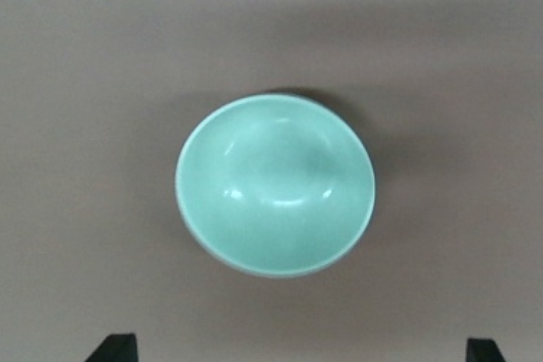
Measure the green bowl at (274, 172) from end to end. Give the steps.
Real size ~ 14.0 cm
Edge pixels: (176, 185), (375, 185)
Apparent size = 375 - 176 = 199 px
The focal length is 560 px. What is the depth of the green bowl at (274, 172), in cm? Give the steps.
Depth = focal length * real size / apparent size = 560 * 14.0 / 199 = 39.4 cm
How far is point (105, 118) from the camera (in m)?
0.417
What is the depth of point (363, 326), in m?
0.482
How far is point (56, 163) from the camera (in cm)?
43.0
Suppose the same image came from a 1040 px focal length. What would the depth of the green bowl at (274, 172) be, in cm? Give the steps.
Depth = focal length * real size / apparent size = 1040 * 14.0 / 199 = 73.2 cm
